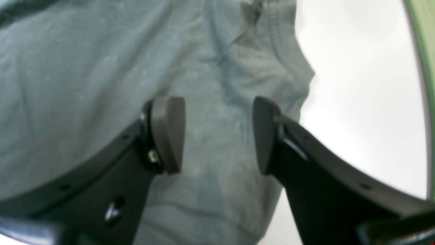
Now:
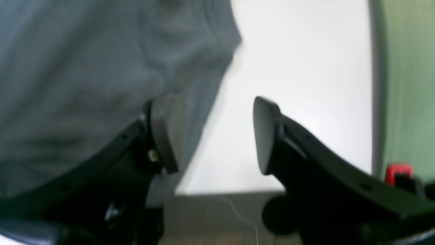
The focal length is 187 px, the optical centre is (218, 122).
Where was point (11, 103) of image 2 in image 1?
[78, 164]
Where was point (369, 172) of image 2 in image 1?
hidden
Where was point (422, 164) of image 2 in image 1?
out of view
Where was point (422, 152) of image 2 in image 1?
out of view
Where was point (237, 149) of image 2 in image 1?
hidden
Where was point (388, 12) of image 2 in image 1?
out of view
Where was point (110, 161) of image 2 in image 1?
on the gripper
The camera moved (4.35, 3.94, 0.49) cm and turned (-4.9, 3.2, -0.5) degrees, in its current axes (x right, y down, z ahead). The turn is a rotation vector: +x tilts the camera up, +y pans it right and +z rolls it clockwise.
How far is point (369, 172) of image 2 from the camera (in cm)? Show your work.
Same point in image 1: hidden, so can't triangulate
Estimated depth ≈ 20.0 cm
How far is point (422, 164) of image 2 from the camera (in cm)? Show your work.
Same point in image 1: out of view, so can't triangulate
Estimated depth ≈ 20.8 cm
